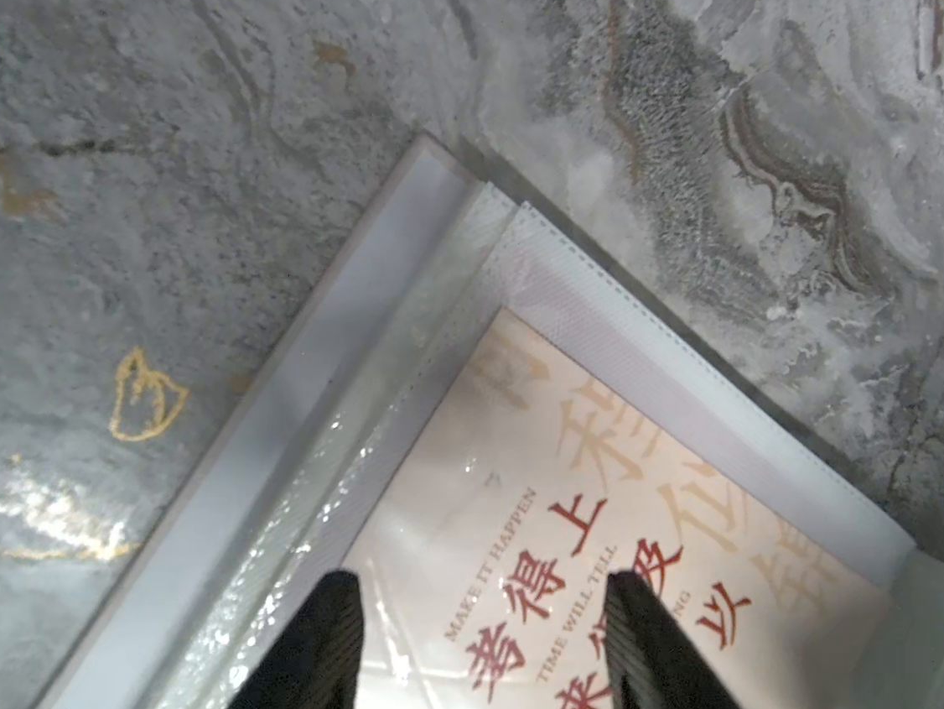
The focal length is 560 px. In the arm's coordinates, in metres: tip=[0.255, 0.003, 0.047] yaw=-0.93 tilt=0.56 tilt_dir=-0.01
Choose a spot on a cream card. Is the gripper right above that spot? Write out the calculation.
Cream card: at (542, 493)
Spot straight below the gripper: (442, 535)
Gap right in the picture ≈ 0.023 m
Gap up in the picture ≈ 0.005 m
Picture right, in the arm's axes = (cos(yaw), sin(yaw)) = (cos(-0.93), sin(-0.93)) = (0.598, -0.802)
Picture up, in the arm's axes = (-sin(yaw), cos(yaw)) = (0.802, 0.598)
Move = gap right × picture right + gap up × picture up = 0.023 × (0.598, -0.802) + 0.005 × (0.802, 0.598) = (0.018, -0.015) m
Target = tip + move = (0.255, 0.003) + (0.018, -0.015) = (0.273, -0.012) m
Distance to move = √(0.018² + (-0.015)²) = 0.023 m
Lined up (within 0.02 m)? 0.023 ≥ 0.02, so no
